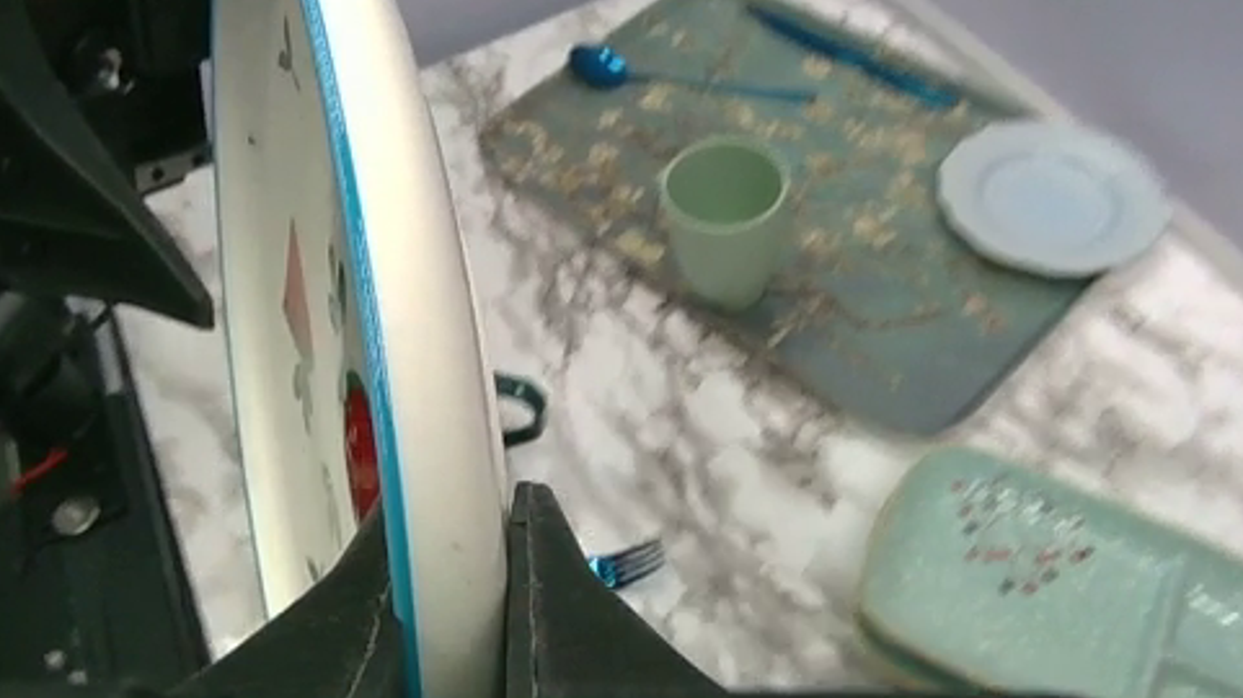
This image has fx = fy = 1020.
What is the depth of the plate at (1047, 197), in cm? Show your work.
Real span ~ 15.1 cm
Edge pixels: (939, 200), (1166, 200)
Apparent span = 1166 - 939 = 227 px
Distance = focal length * real span / apparent span = 1020 * 15.1 / 227 = 67.9 cm
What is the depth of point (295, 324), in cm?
25.4
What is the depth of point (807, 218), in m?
0.75
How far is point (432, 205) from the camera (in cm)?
10.7
